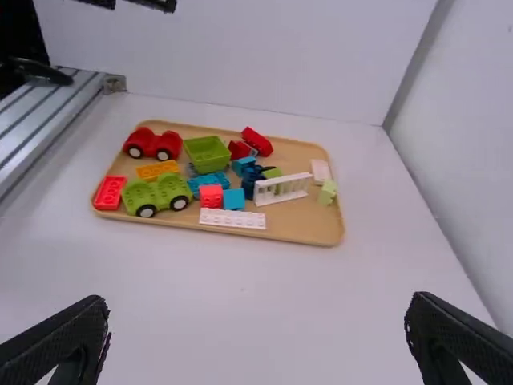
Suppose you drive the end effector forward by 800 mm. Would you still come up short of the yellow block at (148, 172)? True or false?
false
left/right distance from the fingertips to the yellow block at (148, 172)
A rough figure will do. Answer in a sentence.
The side-to-side move that centers the gripper on the yellow block at (148, 172) is 172 mm left.
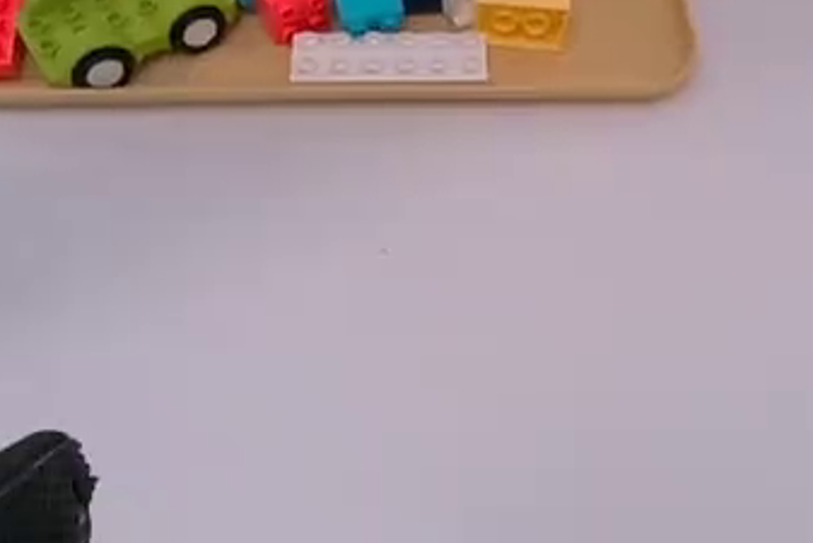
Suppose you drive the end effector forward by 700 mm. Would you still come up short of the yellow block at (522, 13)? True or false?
false
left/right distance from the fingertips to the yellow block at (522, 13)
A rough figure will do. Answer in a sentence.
The side-to-side move that centers the gripper on the yellow block at (522, 13) is 11 mm left.
